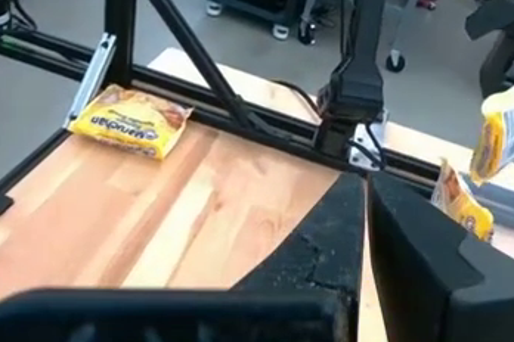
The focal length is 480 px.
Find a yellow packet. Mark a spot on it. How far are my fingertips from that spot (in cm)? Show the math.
Where the fingertips would meet: at (361, 190), depth ~ 10.9 cm
Yellow packet: at (130, 120), depth ~ 68.3 cm
Ahead = object depth - fingertip depth = 68.3 - 10.9 = 57.4 cm
Right of the fingertips ~ -27.5 cm
Down from the fingertips ~ -0.3 cm
Total distance = sqrt(ahead**2 + right**2 + down**2) = sqrt(57.4**2 + (-27.5)**2 + (-0.3)**2) = 63.6 cm
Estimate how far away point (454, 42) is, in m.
3.64
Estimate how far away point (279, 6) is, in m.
2.95
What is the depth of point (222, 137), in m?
0.76
